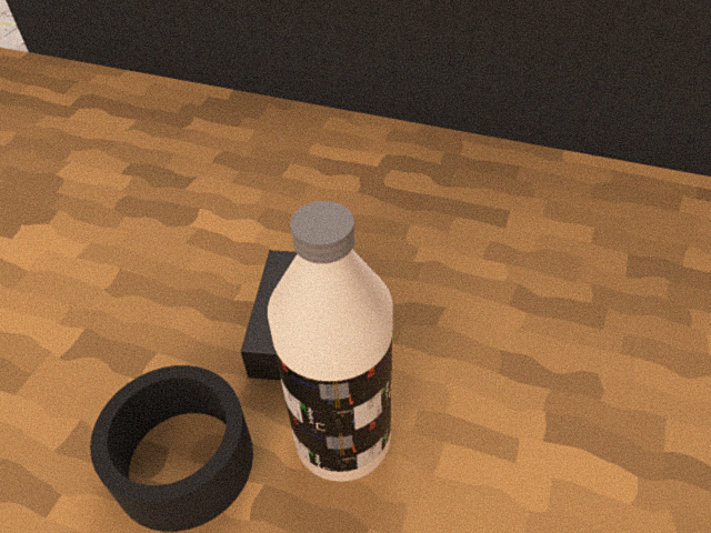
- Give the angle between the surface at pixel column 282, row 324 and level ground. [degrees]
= 63
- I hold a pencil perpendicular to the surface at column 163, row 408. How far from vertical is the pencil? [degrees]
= 90
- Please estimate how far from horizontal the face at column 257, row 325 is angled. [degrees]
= 0
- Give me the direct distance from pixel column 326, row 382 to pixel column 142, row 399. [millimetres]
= 165
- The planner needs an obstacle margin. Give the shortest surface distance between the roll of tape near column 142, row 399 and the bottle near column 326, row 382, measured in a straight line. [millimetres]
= 30
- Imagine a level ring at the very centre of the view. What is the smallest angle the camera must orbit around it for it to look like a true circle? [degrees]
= 42
